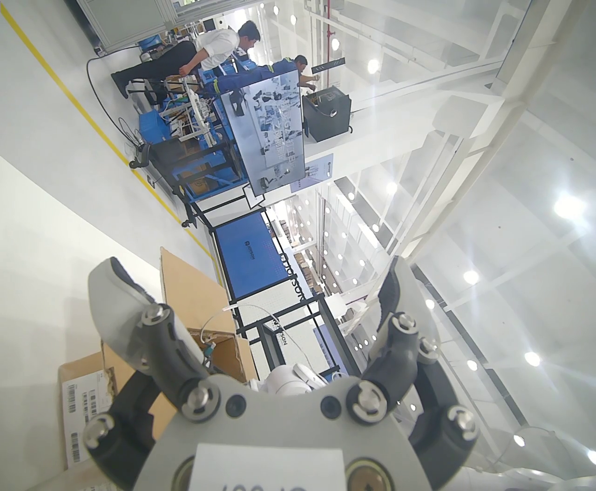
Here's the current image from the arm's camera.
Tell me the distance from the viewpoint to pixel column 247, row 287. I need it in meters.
I'd say 3.58 meters.
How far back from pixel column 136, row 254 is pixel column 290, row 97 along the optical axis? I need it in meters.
0.65 meters behind.
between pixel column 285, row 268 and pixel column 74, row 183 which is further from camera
Probably pixel column 285, row 268.
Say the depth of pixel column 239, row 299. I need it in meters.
It's about 3.50 meters away.
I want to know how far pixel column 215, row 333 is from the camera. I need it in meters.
0.44 meters.
